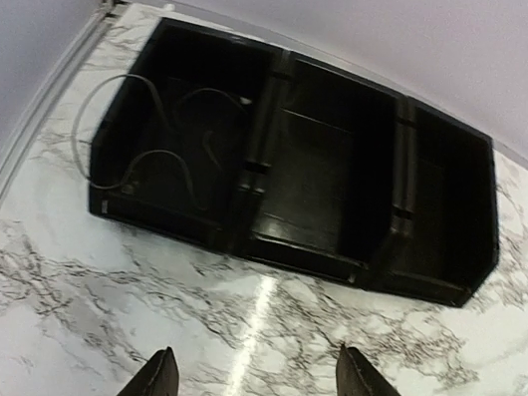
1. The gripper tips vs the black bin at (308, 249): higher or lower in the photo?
lower
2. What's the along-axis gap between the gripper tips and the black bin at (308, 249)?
0.153m
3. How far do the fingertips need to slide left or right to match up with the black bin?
0.041m right
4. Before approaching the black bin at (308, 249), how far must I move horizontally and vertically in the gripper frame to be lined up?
0.041m right, 0.062m down
